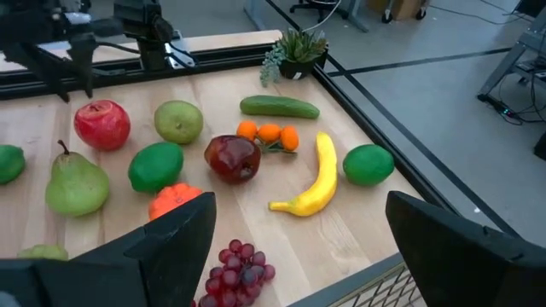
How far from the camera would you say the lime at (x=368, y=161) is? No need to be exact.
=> It's 44 cm away.
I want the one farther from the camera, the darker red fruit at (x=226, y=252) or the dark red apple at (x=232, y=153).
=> The dark red apple is further away.
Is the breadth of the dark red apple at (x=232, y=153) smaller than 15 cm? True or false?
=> true
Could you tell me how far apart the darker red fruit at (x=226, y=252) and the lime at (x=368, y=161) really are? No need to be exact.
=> Approximately 26 cm.
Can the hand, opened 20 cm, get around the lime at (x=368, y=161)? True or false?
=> true
